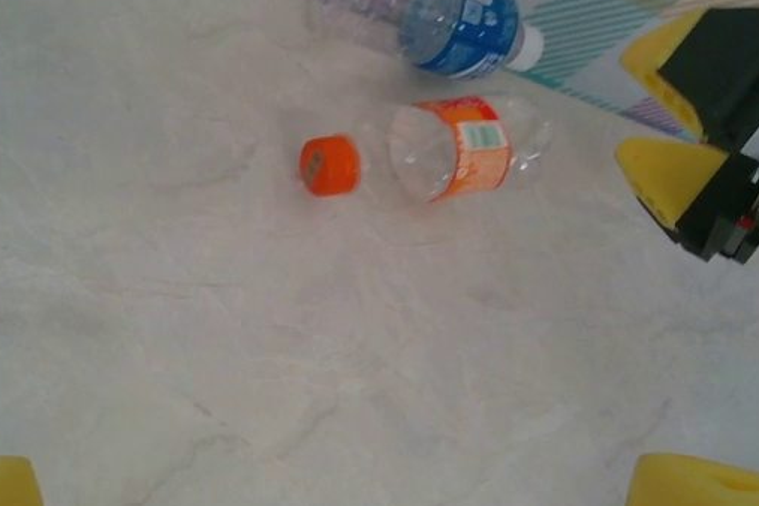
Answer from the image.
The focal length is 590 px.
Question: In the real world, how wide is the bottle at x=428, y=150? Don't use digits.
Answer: Fifty-five millimetres.

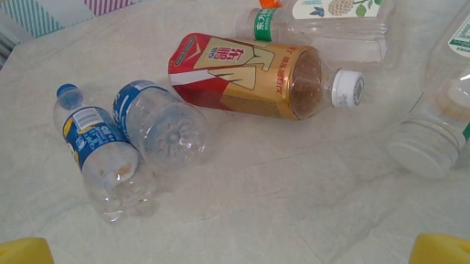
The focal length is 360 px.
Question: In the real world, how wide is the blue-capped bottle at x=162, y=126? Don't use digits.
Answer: Sixty-one millimetres.

